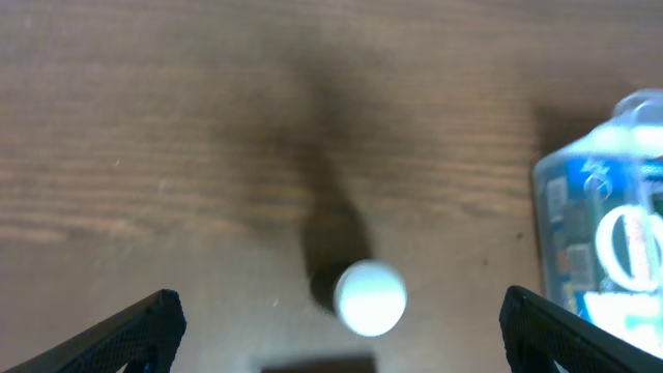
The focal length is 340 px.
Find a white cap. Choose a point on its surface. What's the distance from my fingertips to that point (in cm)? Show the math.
Where the fingertips would meet: at (330, 305), depth: about 9.5 cm
White cap: at (369, 290), depth: about 14.9 cm
Ahead = object depth - fingertip depth = 14.9 - 9.5 = 5.4 cm
Right of the fingertips: about 1.7 cm
Down from the fingertips: about 1.2 cm
Total distance = sqrt(ahead^2 + right^2 + down^2) = sqrt(5.4^2 + 1.7^2 + 1.2^2) = 5.8 cm
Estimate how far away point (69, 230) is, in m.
0.244
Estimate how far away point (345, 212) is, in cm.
26.8
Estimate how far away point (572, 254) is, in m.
0.247
